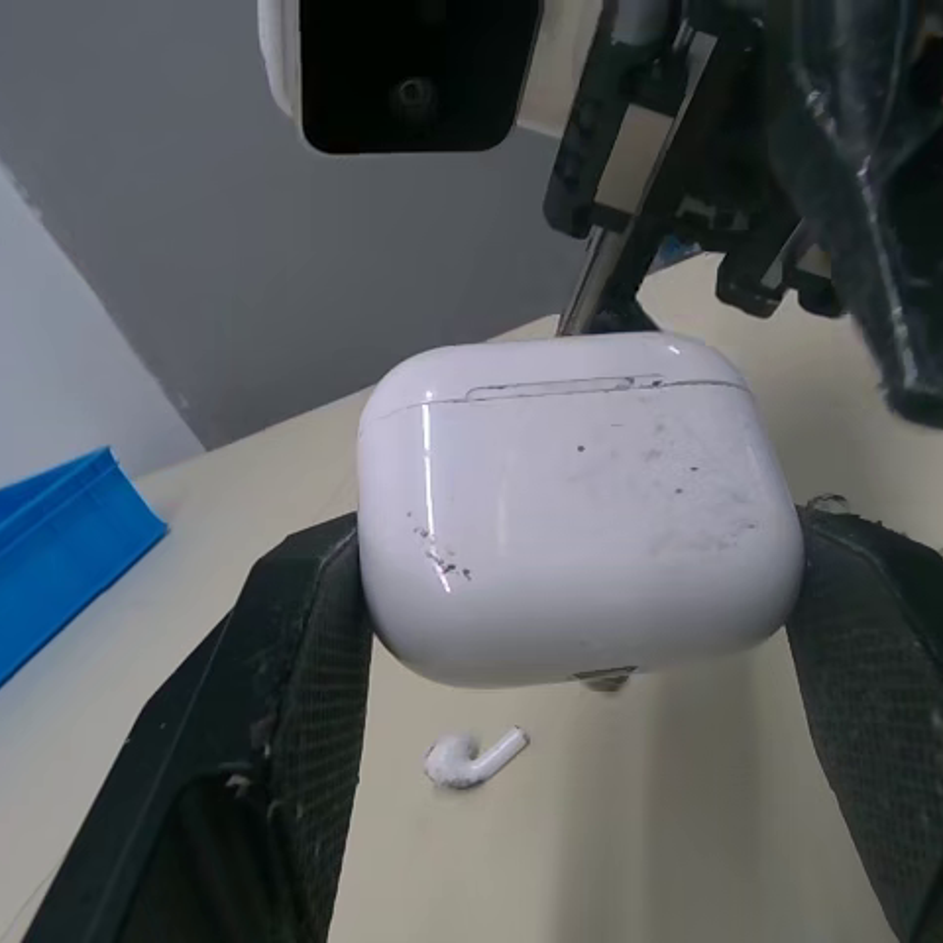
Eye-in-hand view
To pick up the case, how wide is it across? Round it.
Answer:
That'd be about 5 centimeters.
So how far away from us is the case in this picture? Round it.
Answer:
About 8 centimeters from the camera.
